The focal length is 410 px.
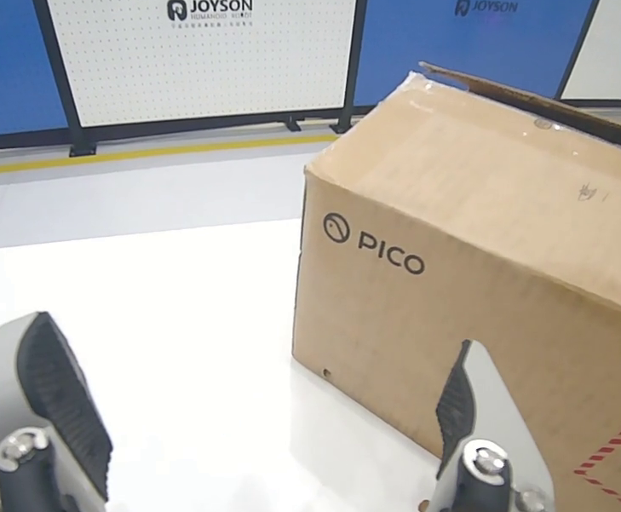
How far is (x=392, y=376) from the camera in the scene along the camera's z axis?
0.271 meters

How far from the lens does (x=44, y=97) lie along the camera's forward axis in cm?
199.0

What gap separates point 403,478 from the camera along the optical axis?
0.862 ft

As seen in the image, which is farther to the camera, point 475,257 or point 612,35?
point 612,35

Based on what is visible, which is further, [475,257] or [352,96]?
[352,96]

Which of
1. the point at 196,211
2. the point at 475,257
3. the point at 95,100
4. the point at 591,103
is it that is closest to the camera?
the point at 475,257

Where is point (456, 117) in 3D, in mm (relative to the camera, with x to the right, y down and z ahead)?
(86, -82, 269)

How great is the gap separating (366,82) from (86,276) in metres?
2.431

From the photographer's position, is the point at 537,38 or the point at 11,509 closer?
the point at 11,509

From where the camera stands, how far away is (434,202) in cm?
21.8

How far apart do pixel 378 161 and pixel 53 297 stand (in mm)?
328

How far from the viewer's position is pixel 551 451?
0.218 metres

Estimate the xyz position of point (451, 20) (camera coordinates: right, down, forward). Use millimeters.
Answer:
(764, -1282, 2499)

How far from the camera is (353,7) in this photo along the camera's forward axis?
2.289m

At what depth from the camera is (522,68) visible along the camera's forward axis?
281.5 centimetres

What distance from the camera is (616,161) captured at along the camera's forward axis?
23.4cm

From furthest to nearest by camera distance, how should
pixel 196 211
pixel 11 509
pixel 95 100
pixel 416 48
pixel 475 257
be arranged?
pixel 416 48 > pixel 95 100 > pixel 196 211 > pixel 475 257 > pixel 11 509

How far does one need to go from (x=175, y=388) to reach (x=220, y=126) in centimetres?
232.2

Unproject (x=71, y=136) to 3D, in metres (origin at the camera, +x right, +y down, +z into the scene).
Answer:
(-1.270, -0.649, 2.133)

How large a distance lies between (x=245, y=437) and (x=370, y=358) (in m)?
0.106

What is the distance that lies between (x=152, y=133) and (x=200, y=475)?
236.5 centimetres

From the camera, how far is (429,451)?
280 millimetres

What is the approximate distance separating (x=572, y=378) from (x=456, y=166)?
121mm
